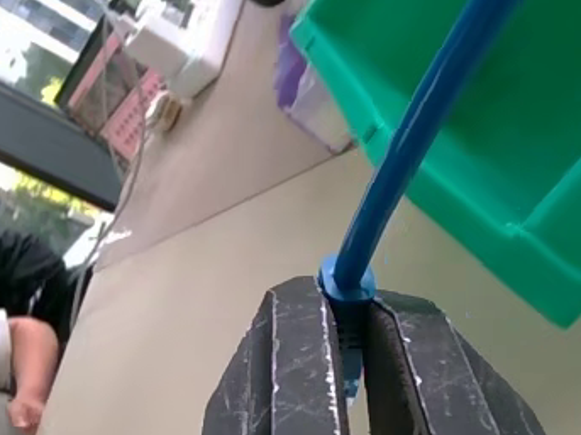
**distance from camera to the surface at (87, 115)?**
42.5 inches.

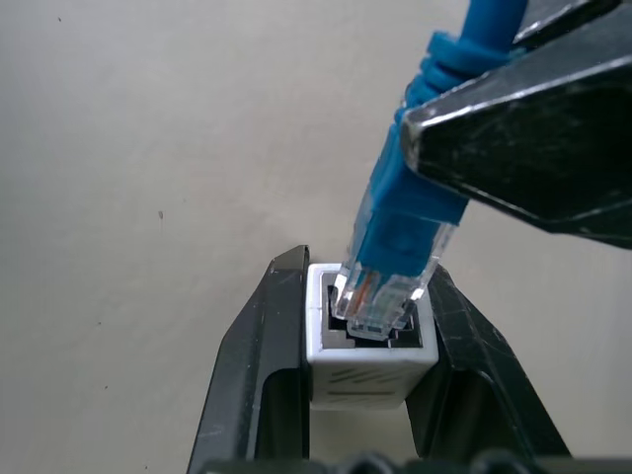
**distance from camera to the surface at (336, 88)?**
5.1 inches.

